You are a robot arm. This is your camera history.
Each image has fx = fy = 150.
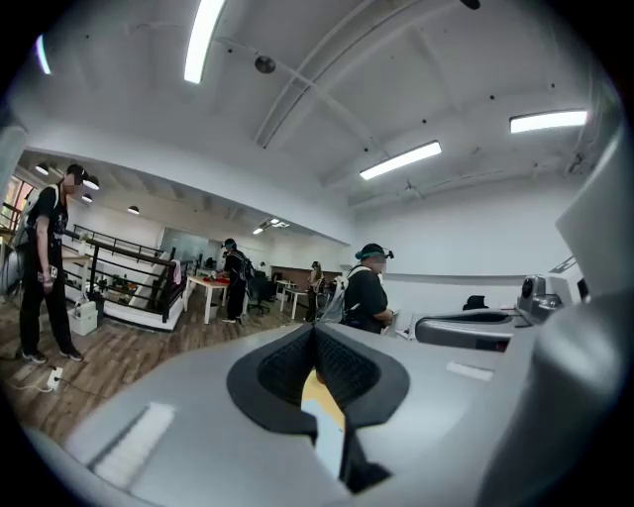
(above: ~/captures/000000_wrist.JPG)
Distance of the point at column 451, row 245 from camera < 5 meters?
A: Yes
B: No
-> A
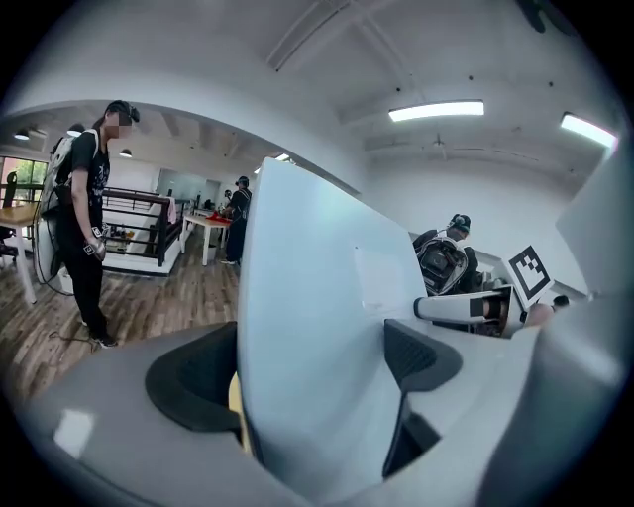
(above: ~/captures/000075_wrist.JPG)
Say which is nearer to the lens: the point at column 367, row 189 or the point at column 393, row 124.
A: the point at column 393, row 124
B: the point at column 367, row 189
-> A
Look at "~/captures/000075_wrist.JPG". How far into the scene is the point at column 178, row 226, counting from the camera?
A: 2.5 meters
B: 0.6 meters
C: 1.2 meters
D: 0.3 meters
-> A
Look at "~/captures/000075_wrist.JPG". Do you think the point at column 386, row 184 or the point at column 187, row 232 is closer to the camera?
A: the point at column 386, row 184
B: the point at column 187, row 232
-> A
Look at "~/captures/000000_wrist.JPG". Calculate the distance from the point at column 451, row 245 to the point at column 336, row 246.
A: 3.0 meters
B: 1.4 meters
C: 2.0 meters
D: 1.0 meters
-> A
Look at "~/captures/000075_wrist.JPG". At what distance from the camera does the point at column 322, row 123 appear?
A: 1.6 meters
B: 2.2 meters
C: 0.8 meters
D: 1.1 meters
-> B
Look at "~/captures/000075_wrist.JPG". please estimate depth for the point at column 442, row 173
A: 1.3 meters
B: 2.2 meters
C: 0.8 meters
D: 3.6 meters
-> B
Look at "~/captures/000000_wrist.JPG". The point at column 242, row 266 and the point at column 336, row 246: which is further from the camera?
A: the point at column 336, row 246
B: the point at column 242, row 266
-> A
